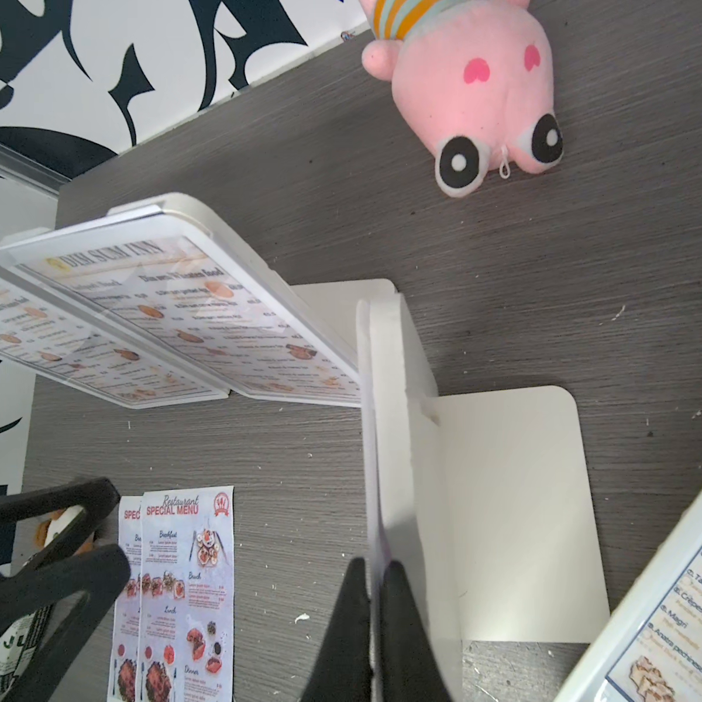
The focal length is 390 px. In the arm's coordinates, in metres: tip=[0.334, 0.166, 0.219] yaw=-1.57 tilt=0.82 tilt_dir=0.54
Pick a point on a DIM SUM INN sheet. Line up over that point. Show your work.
DIM SUM INN sheet: at (153, 281)
Going straight down, the gripper lands at: (531, 493)
Offset right in the image ≈ -0.147 m
Offset up in the image ≈ 0.104 m
Image right, in the arm's axes = (cos(yaw), sin(yaw)) = (cos(-1.57), sin(-1.57)) = (0.001, -1.000)
Image up, in the arm's axes = (-sin(yaw), cos(yaw)) = (1.000, 0.001)
Move = offset right × image right + offset up × image up = -0.147 × (0.001, -1.000) + 0.104 × (1.000, 0.001) = (0.104, 0.147) m
Goal = tip + move = (0.334, 0.166) + (0.104, 0.147) = (0.438, 0.313) m
Length of the move = √(0.104² + 0.147²) = 0.180 m
Lined up to begin with (within 0.02 m)? 0.180 ≥ 0.02, so no
